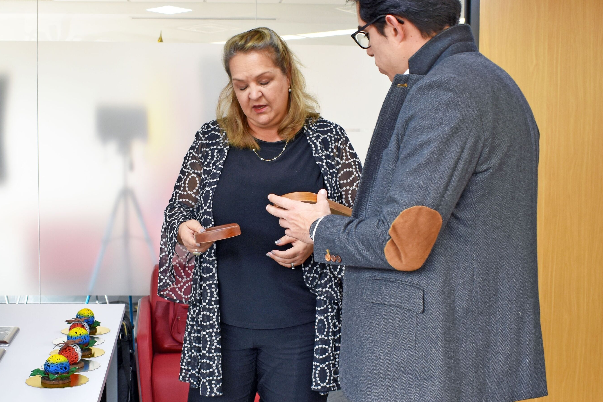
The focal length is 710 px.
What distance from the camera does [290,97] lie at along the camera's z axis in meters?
1.96

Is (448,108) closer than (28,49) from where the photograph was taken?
Yes

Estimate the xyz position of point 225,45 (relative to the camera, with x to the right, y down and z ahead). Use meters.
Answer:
(-0.22, -0.46, 2.07)

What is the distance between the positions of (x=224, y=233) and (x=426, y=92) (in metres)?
0.61

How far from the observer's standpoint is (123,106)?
3.41m

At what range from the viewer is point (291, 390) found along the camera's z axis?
185 cm

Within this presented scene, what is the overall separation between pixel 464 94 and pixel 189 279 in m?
0.96

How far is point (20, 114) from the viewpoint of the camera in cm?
335

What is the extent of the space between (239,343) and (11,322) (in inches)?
38.5

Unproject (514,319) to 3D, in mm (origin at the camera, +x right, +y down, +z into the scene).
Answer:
(407, 230, 1406)

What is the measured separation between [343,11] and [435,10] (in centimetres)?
218

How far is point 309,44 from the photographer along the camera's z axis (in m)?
3.54

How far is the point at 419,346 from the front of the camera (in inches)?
52.7

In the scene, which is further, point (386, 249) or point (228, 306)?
point (228, 306)

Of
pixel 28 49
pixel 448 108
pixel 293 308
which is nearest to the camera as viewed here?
pixel 448 108

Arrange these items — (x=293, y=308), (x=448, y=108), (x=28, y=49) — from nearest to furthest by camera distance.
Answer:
1. (x=448, y=108)
2. (x=293, y=308)
3. (x=28, y=49)

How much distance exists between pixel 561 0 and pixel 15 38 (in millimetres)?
2722

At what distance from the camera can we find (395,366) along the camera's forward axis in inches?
53.0

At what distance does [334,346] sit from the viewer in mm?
1831

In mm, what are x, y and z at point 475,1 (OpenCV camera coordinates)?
(862, -998, 3674)

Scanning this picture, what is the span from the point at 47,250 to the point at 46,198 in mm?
260

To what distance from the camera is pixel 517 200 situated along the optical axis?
4.62 ft

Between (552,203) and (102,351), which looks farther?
(552,203)
